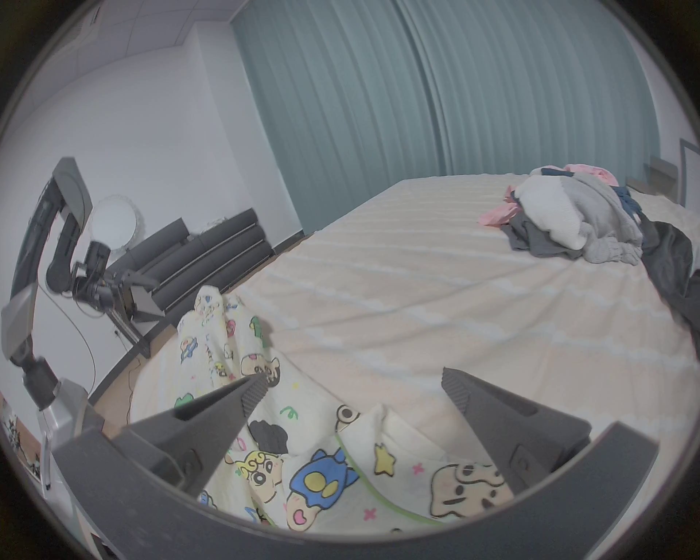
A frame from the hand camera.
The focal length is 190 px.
(1) Compare the depth of the point at (288, 166) and the point at (381, 231); which is closer to the camera?
Solution: the point at (381, 231)
(2) How distant is the point at (288, 166) from the point at (493, 345)? Give it in millimeters.
Solution: 2155mm
(3) Estimate depth: the point at (498, 367). Give it in millimeters.
Solution: 124mm
(4) What's the depth to the point at (493, 345)? Give it in millimeters.
Solution: 142mm
(5) Looking at this photo, is the point at (394, 110) or the point at (383, 158) farther from where the picture was taken?
Solution: the point at (383, 158)
